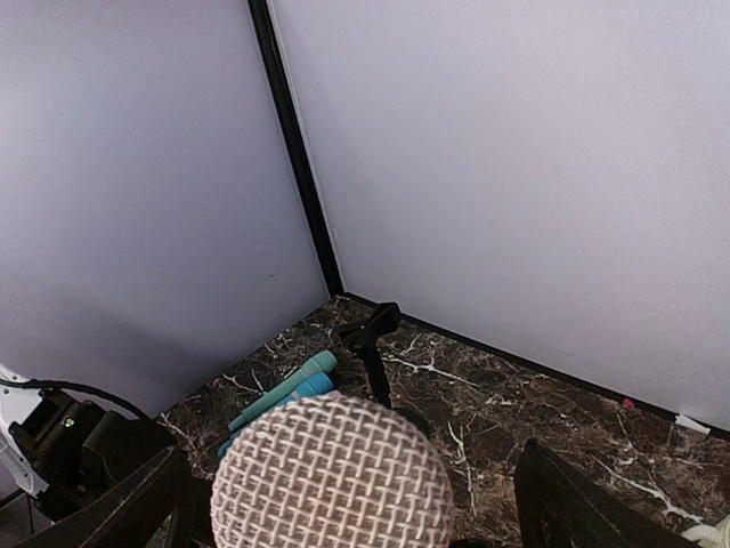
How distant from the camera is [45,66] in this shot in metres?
0.465

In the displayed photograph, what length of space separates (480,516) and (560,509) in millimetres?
447

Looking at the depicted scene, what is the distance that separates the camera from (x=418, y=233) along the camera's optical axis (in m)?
0.724

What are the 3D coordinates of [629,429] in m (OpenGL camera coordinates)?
(0.407, -0.230, -0.450)

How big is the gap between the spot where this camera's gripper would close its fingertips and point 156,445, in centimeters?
20.1

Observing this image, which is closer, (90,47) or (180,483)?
(180,483)

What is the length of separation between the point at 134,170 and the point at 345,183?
16.99 inches

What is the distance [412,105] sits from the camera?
1.929 feet

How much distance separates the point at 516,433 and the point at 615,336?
0.696 feet

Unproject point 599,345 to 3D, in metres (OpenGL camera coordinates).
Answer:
(0.388, -0.112, -0.530)

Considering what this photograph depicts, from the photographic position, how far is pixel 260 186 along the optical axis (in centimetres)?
83.5

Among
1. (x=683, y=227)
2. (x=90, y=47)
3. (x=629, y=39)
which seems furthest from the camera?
(x=90, y=47)

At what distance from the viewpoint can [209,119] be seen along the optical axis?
0.716 meters

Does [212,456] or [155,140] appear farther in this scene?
[155,140]

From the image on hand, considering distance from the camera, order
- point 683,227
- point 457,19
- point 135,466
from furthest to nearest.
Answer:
1. point 457,19
2. point 683,227
3. point 135,466

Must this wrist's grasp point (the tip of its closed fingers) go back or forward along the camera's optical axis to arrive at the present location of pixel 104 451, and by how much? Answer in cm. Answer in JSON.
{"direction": "forward", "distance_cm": 10.4}

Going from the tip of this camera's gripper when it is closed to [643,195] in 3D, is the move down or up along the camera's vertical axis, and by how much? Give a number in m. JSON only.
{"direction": "up", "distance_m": 0.150}

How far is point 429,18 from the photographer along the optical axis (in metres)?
0.481

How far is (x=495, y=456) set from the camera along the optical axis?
0.493 metres

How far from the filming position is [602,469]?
0.414 metres

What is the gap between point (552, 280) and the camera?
549 mm

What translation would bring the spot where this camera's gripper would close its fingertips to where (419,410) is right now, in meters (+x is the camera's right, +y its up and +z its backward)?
(0.105, -0.169, -0.513)

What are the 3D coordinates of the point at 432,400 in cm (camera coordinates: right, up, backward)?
(13.0, -20.8, -61.9)

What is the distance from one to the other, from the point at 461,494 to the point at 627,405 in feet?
0.988

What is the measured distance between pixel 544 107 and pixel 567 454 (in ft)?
1.556

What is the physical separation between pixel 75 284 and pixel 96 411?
45.2 centimetres

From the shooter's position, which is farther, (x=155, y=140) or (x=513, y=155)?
(x=155, y=140)
